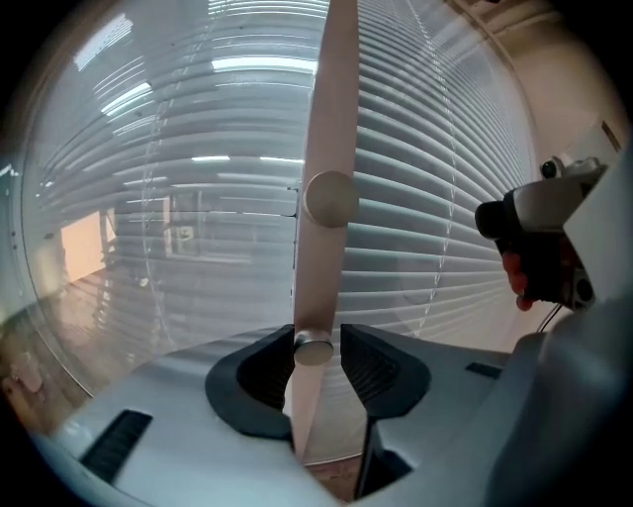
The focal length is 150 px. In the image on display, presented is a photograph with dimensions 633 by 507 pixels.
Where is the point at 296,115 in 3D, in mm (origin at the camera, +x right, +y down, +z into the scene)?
(-20, -139, 119)

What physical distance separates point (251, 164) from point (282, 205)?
46mm

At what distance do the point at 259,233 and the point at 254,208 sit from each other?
2.3cm

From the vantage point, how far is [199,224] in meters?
0.130

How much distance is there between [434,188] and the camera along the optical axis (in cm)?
13.5

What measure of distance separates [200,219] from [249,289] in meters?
0.089

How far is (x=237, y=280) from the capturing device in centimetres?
13.7

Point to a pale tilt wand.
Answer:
(449, 149)

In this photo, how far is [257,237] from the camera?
13.1cm

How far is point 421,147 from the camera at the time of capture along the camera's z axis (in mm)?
128

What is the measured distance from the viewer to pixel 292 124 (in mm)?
122

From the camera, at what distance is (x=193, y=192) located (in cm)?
12.2

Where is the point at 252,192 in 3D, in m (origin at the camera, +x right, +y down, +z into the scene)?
(-0.056, -0.053, 0.121)

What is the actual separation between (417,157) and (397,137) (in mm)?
32

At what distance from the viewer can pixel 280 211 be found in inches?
5.12
